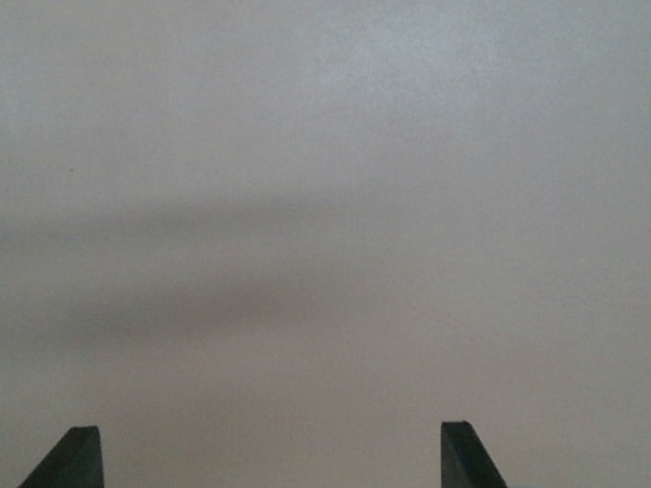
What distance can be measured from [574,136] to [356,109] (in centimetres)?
22.1

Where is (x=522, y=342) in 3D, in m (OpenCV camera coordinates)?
(0.212, 0.107, 0.632)

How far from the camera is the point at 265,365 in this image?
2.096 feet

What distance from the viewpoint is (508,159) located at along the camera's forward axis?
58.7cm

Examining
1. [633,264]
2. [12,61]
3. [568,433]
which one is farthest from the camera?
[568,433]

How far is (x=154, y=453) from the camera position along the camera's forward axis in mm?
664

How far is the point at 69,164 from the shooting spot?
58.7 cm

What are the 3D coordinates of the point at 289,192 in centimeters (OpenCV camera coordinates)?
(-3.7, -5.3, 59.5)

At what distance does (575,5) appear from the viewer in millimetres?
551

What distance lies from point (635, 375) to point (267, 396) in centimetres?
40.5

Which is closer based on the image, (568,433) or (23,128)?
(23,128)

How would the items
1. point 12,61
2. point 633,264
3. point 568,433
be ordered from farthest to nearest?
point 568,433
point 633,264
point 12,61

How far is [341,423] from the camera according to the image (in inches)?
25.78

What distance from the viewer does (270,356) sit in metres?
0.637

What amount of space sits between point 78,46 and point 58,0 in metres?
0.047

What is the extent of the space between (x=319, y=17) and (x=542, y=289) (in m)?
0.365

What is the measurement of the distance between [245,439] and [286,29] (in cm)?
44.9

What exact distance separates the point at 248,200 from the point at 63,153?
197mm

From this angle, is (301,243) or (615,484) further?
(615,484)

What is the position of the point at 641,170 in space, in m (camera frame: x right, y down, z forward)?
(0.322, -0.075, 0.589)

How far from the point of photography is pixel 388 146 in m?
0.583

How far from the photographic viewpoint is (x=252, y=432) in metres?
0.658
